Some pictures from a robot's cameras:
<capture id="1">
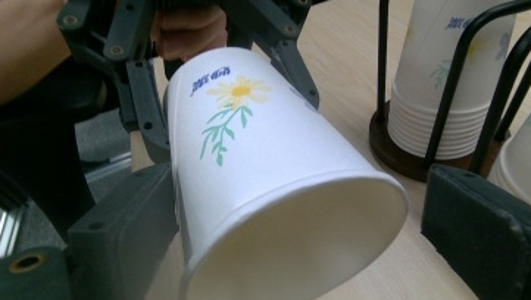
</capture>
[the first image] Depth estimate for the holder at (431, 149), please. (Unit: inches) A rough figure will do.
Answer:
about 9in
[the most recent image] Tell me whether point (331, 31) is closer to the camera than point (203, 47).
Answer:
no
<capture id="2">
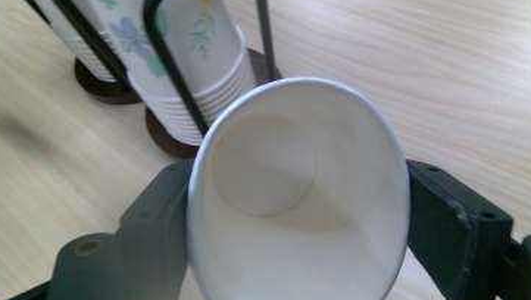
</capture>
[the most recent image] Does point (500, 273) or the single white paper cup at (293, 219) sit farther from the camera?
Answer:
the single white paper cup at (293, 219)
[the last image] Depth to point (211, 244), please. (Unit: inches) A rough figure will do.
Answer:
about 4in
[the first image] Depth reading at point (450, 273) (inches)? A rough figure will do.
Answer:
about 8in
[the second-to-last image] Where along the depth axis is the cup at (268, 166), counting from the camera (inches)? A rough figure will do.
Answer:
about 3in
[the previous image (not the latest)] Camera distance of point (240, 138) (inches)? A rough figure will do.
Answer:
about 3in
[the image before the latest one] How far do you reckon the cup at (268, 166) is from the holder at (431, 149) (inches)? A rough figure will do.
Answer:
about 8in
